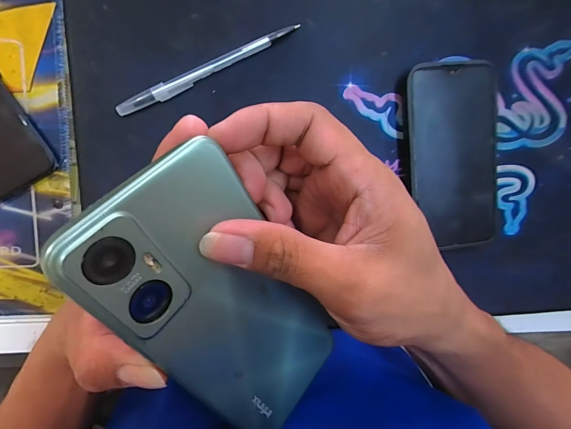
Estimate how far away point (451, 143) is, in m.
0.27
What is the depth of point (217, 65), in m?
0.24
